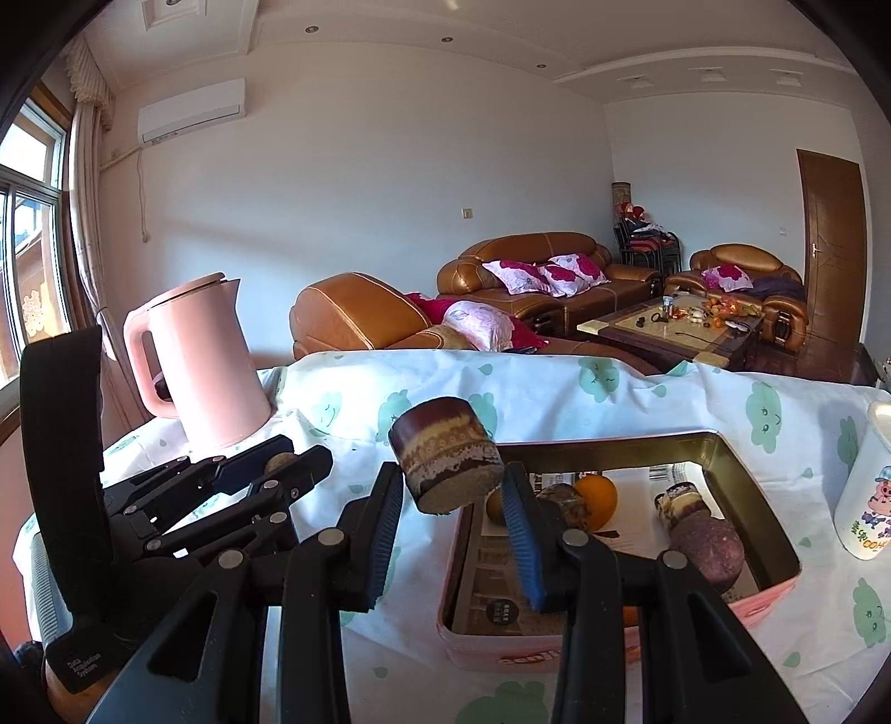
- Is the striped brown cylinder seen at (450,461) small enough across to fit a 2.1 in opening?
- Yes
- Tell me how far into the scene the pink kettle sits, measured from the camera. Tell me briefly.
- About 14.3 in from the camera.
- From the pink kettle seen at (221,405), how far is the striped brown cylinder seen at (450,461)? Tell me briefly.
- Estimated: 15.3 in.
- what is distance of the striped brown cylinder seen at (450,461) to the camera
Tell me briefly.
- Around 4.1 in.
